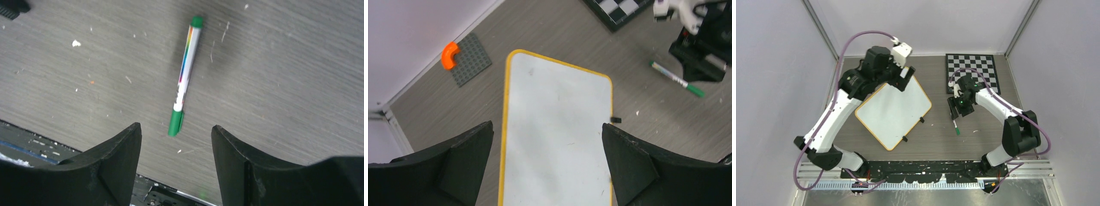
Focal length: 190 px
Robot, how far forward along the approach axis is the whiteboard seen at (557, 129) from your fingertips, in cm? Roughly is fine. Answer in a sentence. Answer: It's 10 cm.
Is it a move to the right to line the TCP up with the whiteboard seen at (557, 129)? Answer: yes
